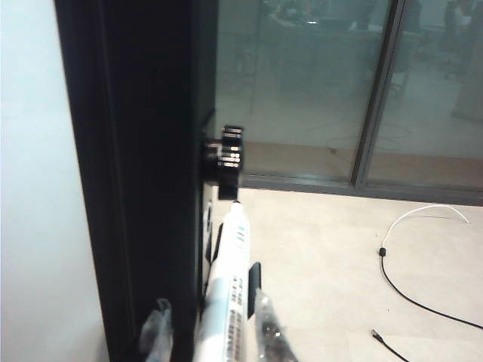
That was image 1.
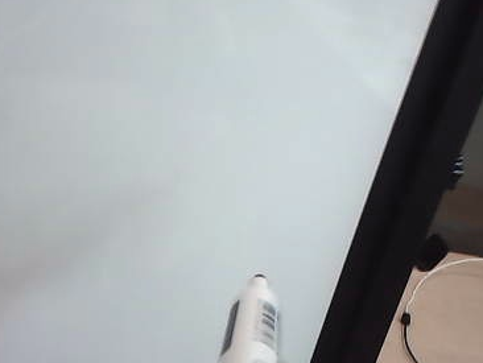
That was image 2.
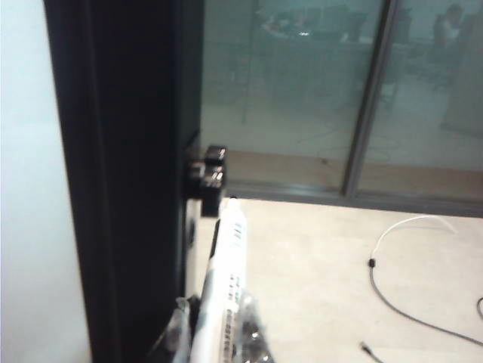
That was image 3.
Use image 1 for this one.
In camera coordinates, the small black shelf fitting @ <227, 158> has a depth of 0.3 ft.
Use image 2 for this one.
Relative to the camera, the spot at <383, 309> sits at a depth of 1.2 ft.
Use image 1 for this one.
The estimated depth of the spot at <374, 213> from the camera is 5.9 ft.
